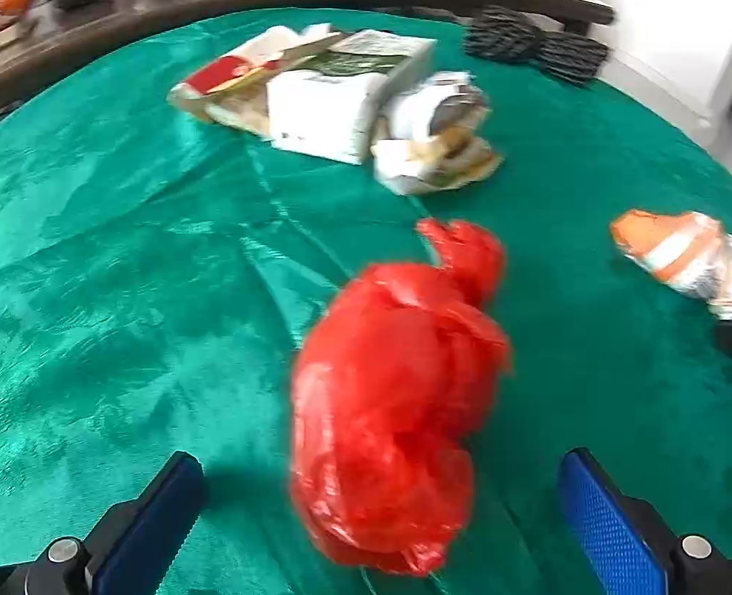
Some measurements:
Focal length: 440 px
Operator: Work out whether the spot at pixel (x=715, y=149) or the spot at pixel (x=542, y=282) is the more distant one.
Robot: spot at pixel (x=715, y=149)
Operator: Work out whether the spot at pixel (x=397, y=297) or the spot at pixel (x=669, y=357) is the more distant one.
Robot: spot at pixel (x=669, y=357)
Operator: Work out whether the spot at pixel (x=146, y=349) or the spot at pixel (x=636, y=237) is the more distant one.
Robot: spot at pixel (x=636, y=237)
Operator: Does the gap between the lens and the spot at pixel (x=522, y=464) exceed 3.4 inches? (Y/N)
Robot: Y
